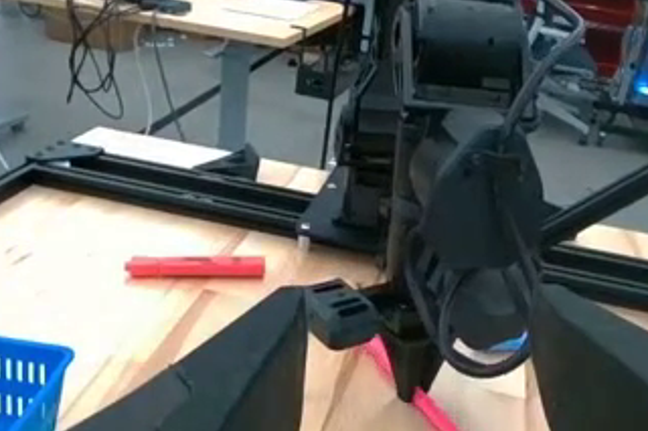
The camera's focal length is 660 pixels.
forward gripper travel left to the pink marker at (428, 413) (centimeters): 29
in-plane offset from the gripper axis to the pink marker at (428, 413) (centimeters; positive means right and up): [3, -24]
